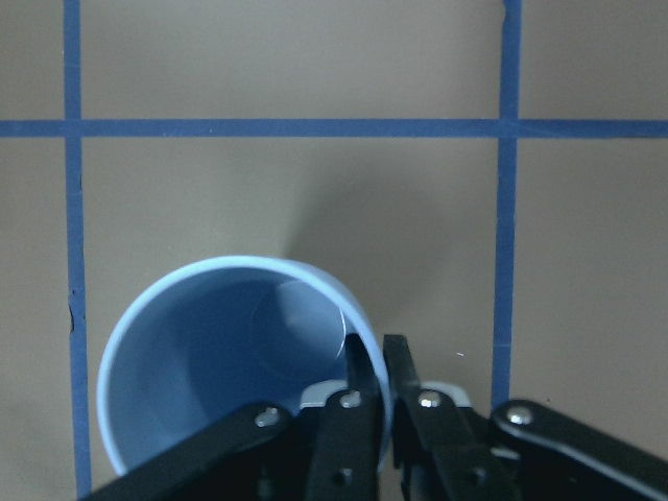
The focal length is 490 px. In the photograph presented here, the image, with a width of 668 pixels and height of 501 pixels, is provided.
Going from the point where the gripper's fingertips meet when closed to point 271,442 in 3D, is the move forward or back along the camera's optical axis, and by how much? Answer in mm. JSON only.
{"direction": "back", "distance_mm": 55}

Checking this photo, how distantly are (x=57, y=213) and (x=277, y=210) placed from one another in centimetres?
12.6

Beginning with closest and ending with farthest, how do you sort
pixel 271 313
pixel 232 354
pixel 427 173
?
pixel 232 354 < pixel 271 313 < pixel 427 173

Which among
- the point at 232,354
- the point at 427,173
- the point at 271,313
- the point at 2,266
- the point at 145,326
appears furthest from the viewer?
the point at 2,266

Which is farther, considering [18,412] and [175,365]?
[18,412]

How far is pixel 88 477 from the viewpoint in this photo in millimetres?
288

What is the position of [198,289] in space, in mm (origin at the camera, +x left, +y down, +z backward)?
(51, 14, -173)

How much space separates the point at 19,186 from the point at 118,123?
0.227 feet

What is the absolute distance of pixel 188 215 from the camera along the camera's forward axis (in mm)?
271

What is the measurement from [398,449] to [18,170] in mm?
269

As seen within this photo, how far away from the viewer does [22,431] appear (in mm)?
289

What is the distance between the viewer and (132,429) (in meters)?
0.15

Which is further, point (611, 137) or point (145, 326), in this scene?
point (611, 137)

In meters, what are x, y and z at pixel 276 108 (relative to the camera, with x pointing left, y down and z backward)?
(0.036, -0.076, -0.263)

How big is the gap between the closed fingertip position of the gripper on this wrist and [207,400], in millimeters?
70

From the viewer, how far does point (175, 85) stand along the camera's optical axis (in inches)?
10.47

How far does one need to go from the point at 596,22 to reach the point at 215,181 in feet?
0.71

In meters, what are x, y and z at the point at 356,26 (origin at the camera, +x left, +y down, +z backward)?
(-0.007, -0.117, -0.257)

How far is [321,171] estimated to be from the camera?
0.26m

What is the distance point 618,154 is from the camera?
0.25 meters

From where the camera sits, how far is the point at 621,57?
24.8 cm

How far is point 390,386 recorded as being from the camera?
0.428 feet

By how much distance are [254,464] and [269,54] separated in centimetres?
21.9

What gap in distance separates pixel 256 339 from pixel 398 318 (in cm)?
7.9

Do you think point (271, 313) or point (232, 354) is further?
point (271, 313)

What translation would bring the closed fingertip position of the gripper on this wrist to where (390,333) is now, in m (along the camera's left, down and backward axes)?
(-0.015, 0.008, -0.108)

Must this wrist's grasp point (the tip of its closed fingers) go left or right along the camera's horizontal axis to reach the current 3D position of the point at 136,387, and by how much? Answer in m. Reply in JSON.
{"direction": "left", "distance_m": 0.076}
